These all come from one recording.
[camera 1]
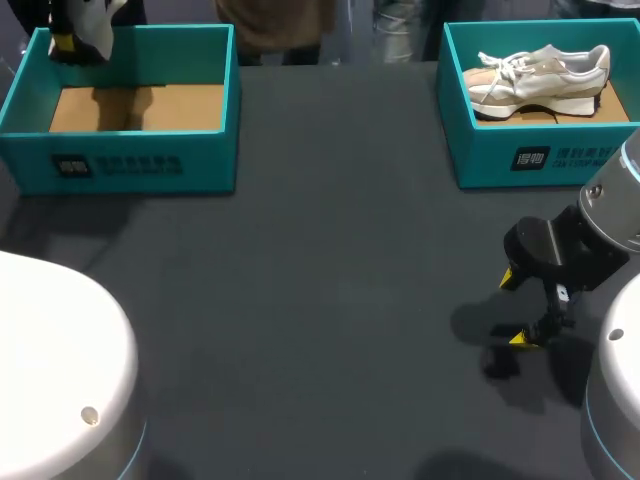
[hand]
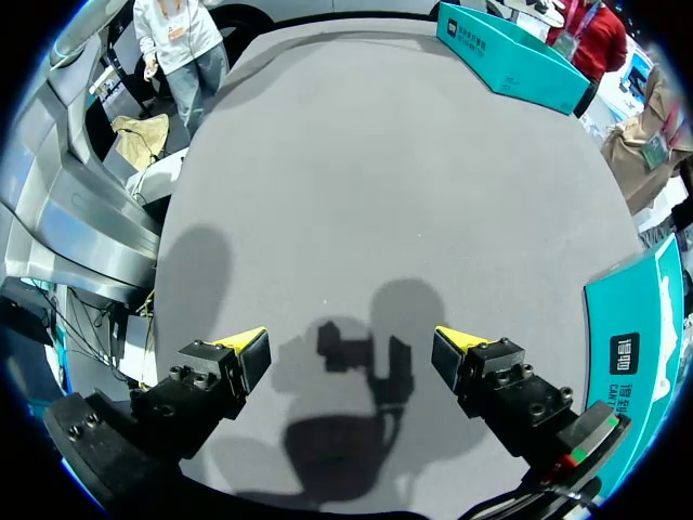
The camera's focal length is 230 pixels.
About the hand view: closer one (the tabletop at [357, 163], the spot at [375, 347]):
The spot at [375, 347].
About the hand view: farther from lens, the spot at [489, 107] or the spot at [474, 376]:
The spot at [489, 107].
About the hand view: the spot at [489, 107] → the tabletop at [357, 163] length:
298 millimetres.
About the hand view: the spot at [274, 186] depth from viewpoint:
271 millimetres.
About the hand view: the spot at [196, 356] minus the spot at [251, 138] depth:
-248 millimetres.
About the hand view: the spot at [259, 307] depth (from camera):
223 millimetres.
